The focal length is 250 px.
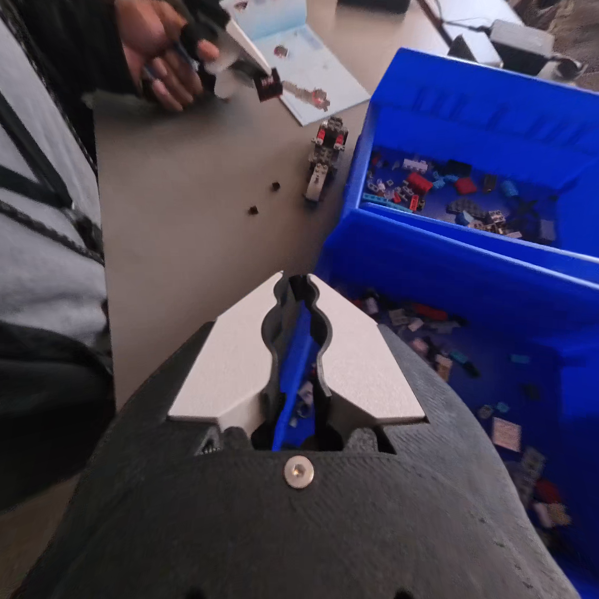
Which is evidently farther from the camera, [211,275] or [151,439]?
[211,275]

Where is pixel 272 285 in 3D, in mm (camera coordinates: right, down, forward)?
(-13, -7, 119)

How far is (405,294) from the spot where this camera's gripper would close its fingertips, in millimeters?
166

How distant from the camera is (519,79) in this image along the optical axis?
0.264m

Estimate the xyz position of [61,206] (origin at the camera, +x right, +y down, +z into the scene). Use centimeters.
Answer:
(-23.4, -9.1, 24.8)

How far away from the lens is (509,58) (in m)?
0.416

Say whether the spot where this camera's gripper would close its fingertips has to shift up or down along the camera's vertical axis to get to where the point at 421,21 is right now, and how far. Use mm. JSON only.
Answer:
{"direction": "up", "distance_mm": 491}

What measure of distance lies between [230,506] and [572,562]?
342 millimetres

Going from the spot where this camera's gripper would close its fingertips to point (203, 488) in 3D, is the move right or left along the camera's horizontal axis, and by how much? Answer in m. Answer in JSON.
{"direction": "left", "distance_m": 0.017}

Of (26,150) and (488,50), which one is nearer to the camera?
(26,150)

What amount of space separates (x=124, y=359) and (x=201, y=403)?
237 millimetres

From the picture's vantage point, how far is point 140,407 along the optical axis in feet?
0.215

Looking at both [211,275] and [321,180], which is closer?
[211,275]

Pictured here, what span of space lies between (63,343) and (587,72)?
3.213 metres

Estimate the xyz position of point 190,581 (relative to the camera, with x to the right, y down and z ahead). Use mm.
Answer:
(-16, 42, 38)

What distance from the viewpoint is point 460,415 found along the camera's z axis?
2.61 inches

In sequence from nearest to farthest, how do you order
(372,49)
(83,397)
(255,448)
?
(255,448)
(83,397)
(372,49)

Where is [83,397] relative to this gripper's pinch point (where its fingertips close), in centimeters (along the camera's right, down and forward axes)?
(-20.4, 10.8, 8.6)

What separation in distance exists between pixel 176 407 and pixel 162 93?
1.318 feet

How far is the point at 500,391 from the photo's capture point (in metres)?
0.259

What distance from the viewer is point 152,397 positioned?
0.068m

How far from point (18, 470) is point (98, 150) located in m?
0.370

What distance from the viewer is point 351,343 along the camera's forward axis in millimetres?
88

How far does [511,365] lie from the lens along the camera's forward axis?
26.8 cm

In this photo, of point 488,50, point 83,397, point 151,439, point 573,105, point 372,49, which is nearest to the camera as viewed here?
point 151,439

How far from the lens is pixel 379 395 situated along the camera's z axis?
0.232 feet

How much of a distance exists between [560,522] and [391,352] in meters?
0.295
